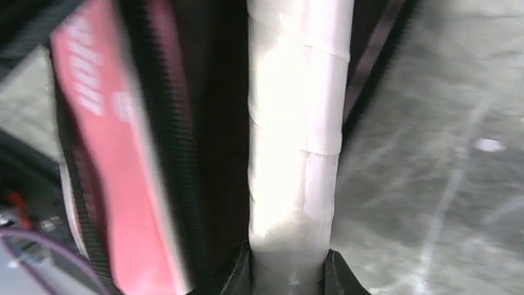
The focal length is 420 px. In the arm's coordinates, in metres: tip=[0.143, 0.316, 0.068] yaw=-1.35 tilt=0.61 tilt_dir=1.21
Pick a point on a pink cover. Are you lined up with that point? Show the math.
Pink cover: pixel (93, 73)
Going straight down, the gripper lands at: (354, 190)
Offset right in the picture ≈ -0.064 m
Offset up in the picture ≈ 0.059 m
Picture right, in the arm's axes = (cos(yaw), sin(yaw)) = (cos(-1.35), sin(-1.35)) = (0.219, -0.976)
Picture up, in the arm's axes = (-sin(yaw), cos(yaw)) = (0.976, 0.219)
Move = offset right × picture right + offset up × picture up = -0.064 × (0.219, -0.976) + 0.059 × (0.976, 0.219) = (0.044, 0.075) m
Goal = tip + move = (0.143, 0.316) + (0.044, 0.075) = (0.187, 0.391) m
Distance to move = √(0.044² + 0.075²) = 0.087 m
Lined up (within 0.02 m)? 0.087 ≥ 0.02, so no
